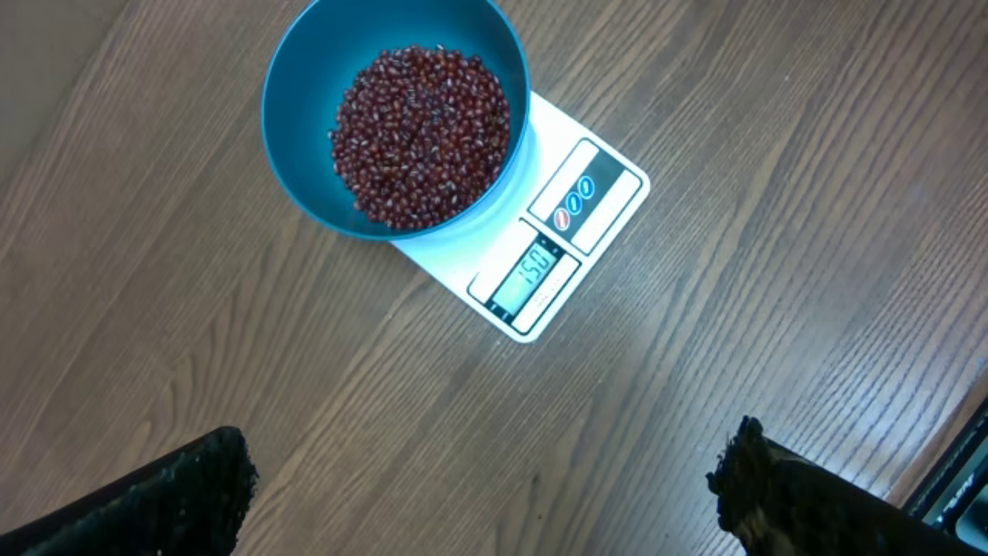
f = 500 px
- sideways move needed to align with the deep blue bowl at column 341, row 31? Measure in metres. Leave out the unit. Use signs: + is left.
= +0.104
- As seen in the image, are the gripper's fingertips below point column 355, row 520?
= no
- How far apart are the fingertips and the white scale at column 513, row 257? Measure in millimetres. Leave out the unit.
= 274
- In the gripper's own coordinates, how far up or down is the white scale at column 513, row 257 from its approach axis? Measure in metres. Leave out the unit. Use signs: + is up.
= -0.074
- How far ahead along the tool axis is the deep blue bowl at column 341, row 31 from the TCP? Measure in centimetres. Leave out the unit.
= 30.1
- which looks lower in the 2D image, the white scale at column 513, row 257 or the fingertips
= the fingertips
